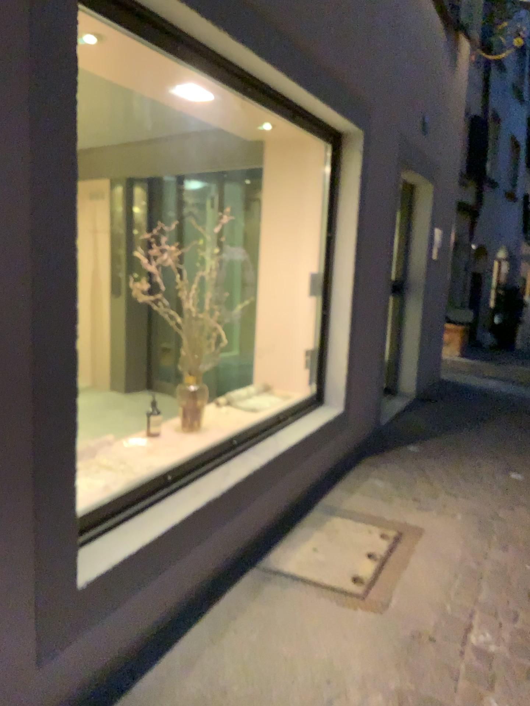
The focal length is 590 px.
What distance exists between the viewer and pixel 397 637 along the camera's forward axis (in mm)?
2076

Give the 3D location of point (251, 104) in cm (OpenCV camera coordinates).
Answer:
(-6, -115, 284)

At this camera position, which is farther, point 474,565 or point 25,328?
point 474,565

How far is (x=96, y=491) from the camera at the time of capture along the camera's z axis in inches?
81.5

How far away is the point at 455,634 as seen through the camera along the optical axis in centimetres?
212

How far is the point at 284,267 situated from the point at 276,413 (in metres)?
1.03

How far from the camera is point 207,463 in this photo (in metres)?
2.57

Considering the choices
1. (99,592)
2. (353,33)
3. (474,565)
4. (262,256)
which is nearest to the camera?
(99,592)

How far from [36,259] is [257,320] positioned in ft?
8.37

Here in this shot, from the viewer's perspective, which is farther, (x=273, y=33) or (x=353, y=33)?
(x=353, y=33)

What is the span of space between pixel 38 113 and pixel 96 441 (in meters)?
1.58

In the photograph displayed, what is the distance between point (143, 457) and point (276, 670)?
3.18 feet

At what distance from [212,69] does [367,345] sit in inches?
90.1

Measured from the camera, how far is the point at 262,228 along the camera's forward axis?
383 cm

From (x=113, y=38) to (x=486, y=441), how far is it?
3.77 metres

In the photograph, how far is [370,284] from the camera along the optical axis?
4023 millimetres

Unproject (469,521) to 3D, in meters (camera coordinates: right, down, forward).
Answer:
(1.06, 0.91, 3.07)

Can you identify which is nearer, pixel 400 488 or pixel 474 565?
pixel 474 565

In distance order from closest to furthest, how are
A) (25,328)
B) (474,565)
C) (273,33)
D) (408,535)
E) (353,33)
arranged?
(25,328) < (273,33) < (474,565) < (408,535) < (353,33)

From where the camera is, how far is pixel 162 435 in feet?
9.02

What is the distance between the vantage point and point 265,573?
8.05 ft

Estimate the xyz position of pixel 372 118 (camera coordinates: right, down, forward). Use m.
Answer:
(0.69, -1.43, 3.75)

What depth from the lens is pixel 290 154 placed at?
12.1ft
